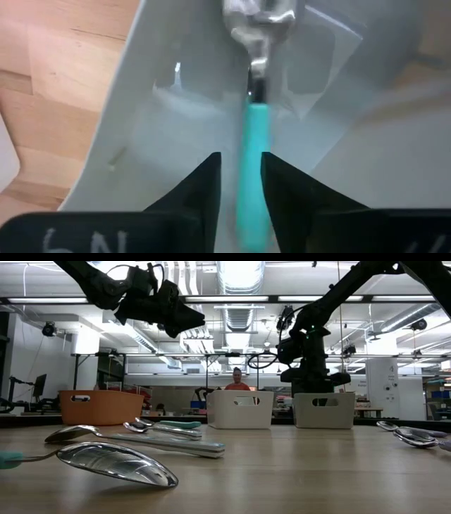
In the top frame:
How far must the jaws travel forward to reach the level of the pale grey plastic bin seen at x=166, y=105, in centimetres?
Around 4.4cm
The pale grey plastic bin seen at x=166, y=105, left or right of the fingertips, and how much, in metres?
Left by 0.048m
